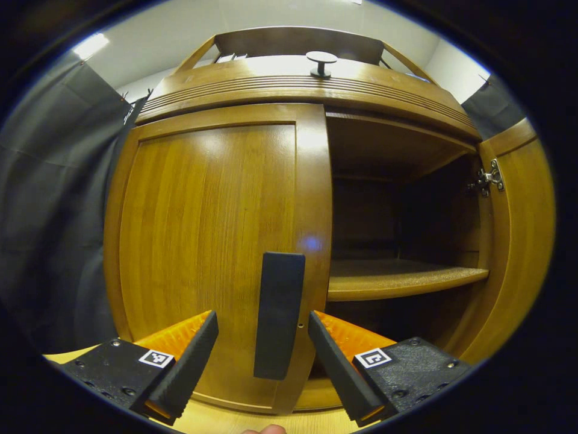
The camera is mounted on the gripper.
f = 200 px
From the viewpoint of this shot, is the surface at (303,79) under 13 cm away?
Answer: no
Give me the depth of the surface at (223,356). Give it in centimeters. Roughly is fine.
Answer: The camera is 14 cm from the surface at (223,356).
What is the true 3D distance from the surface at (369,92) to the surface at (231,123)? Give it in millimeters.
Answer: Best guess: 176 mm.
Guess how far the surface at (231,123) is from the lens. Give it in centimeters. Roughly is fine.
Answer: Roughly 18 cm.
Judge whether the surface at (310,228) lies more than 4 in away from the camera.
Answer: yes
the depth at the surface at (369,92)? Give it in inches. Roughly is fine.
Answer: Depth: 7 in.
